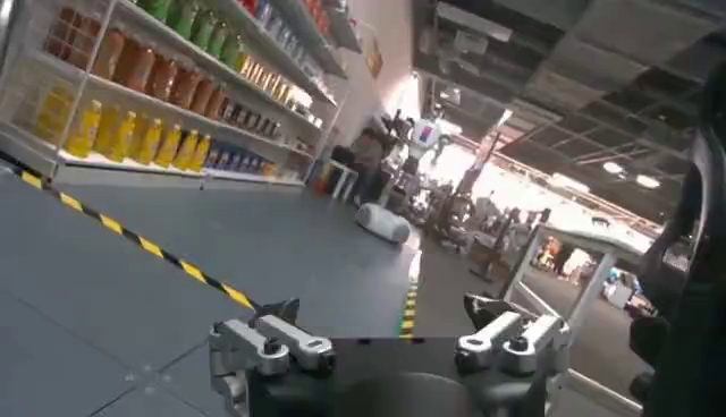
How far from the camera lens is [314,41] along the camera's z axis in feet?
10.24

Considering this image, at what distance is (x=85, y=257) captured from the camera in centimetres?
113.0

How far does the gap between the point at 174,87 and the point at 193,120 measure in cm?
29.0

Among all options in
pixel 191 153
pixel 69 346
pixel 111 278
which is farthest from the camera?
pixel 191 153

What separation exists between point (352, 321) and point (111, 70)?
1.51 metres

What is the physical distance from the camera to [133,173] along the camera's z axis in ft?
6.38

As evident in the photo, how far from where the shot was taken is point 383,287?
2.38 meters

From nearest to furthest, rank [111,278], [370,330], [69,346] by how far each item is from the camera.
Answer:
[69,346]
[111,278]
[370,330]

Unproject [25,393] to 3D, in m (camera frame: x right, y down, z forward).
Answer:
(-0.578, 0.300, 0.631)

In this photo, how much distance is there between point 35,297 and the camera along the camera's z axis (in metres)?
0.86

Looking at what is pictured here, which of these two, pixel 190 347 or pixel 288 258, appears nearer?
pixel 190 347

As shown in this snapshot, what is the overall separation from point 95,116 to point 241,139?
144.9cm

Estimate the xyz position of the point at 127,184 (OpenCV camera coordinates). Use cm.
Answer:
(-125.5, -16.6, 194.9)

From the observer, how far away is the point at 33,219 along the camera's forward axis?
1209 millimetres

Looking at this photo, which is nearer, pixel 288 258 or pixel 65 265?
pixel 65 265

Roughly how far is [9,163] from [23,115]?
215 mm

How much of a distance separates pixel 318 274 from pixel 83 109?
1.28 m

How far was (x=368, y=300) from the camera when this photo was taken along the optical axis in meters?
1.96

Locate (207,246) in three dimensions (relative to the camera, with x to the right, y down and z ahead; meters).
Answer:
(-0.716, 0.136, 1.670)

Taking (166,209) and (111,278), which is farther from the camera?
(166,209)

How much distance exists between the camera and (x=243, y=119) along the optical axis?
2938mm

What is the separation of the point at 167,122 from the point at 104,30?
61.3 cm

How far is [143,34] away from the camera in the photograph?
1.73 m
